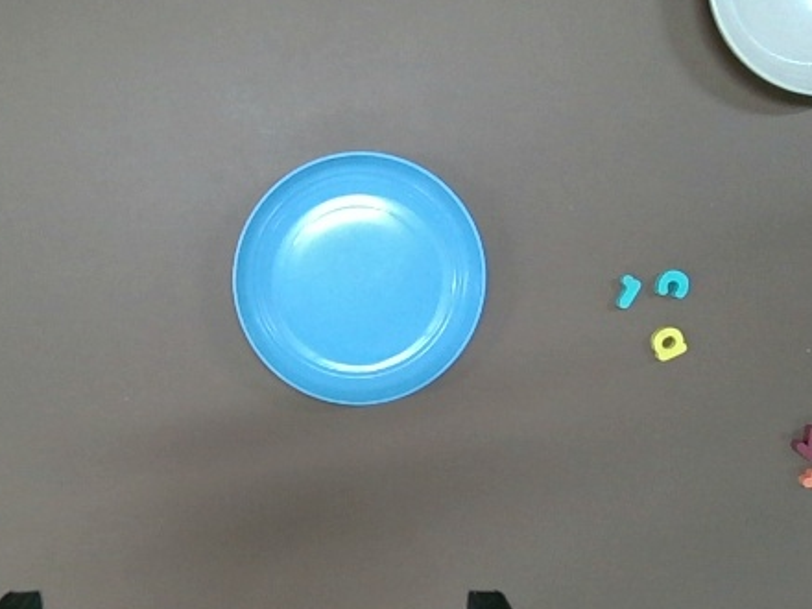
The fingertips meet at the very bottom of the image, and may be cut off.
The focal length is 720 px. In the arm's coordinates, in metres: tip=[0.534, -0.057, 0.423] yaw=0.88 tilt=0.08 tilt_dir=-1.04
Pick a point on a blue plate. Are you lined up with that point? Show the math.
Blue plate: pixel (360, 277)
Spot straight below the gripper: (304, 327)
Offset right in the image ≈ 0.046 m
Offset up in the image ≈ 0.040 m
Image right, in the arm's axes = (cos(yaw), sin(yaw)) = (cos(0.88), sin(0.88)) = (0.637, 0.771)
Image up, in the arm's axes = (-sin(yaw), cos(yaw)) = (-0.771, 0.637)
Move = offset right · image right + offset up · image up = 0.046 · (0.637, 0.771) + 0.040 · (-0.771, 0.637) = (-0.002, 0.061) m
Goal = tip + move = (0.534, -0.057) + (-0.002, 0.061) = (0.532, 0.004) m
Length of the move = √((-0.002)² + 0.061²) = 0.061 m
Lined up (within 0.02 m)? 0.061 ≥ 0.02, so no
